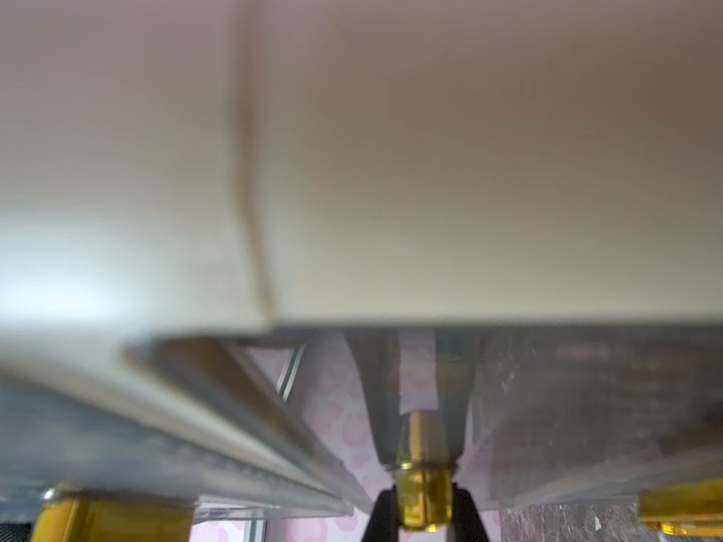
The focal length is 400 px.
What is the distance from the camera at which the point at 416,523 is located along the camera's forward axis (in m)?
0.084

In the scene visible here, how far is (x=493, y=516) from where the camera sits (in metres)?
0.611

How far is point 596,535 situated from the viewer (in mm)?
267

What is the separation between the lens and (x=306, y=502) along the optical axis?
0.111 meters

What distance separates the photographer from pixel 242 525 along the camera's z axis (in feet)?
2.256

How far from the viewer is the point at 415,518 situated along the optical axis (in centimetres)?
8.4
